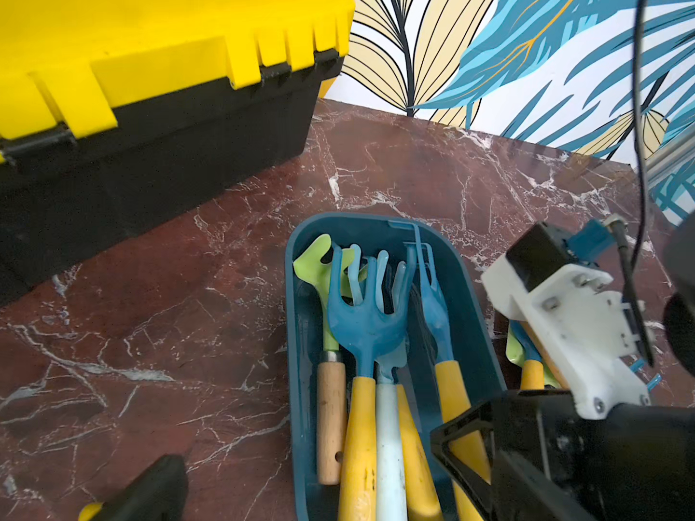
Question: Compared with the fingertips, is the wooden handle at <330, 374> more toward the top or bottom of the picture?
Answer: Top.

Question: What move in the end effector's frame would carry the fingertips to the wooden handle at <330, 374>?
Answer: Left by 0.6 centimeters; down by 8.6 centimeters; forward by 13.5 centimeters.

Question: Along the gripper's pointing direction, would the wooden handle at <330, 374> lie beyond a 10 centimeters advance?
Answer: Yes.

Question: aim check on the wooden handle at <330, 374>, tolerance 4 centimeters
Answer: No.

